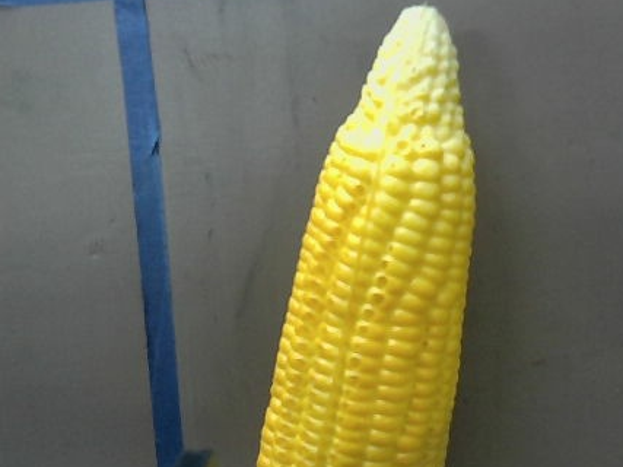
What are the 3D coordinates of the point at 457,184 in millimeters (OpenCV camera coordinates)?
(35, -12, 160)

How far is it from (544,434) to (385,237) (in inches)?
3.53

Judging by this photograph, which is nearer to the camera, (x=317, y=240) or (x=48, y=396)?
(x=317, y=240)

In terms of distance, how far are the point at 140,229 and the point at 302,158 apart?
0.06 metres

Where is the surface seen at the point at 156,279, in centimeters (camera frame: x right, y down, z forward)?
(-4.9, 1.5, 22.1)

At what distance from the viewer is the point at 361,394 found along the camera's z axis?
0.16 meters

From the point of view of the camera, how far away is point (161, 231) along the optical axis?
21.8 centimetres

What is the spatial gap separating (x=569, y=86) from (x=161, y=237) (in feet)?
0.43

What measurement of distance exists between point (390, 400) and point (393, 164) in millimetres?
57

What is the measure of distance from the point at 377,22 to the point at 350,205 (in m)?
0.06

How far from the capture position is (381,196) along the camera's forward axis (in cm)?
15.8

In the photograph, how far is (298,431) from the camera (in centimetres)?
17.3

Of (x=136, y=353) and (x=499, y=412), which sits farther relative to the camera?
(x=136, y=353)

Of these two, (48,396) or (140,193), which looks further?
(48,396)

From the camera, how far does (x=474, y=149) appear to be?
19.0 cm

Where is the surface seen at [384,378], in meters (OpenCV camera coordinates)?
(0.018, 0.035, 0.162)

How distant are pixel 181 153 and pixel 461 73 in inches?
3.48

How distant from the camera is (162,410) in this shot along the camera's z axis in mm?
229

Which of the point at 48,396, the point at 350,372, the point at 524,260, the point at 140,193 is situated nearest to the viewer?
the point at 350,372

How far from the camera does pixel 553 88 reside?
182mm

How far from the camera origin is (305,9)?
19.5 cm

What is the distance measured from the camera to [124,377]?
231mm

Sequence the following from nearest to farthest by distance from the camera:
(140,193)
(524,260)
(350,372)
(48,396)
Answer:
(350,372), (524,260), (140,193), (48,396)
